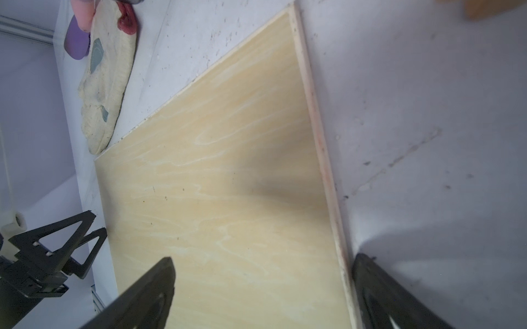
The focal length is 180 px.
- the large pale plywood board @ x=215, y=186 distance from fingertips: 0.07 m
